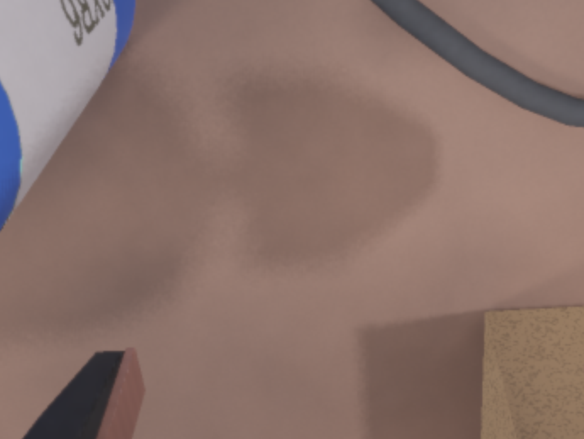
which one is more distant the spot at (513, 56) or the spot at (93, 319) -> spot at (93, 319)
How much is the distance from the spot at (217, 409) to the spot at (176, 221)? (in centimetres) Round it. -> 6
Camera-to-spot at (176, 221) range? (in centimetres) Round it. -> 18
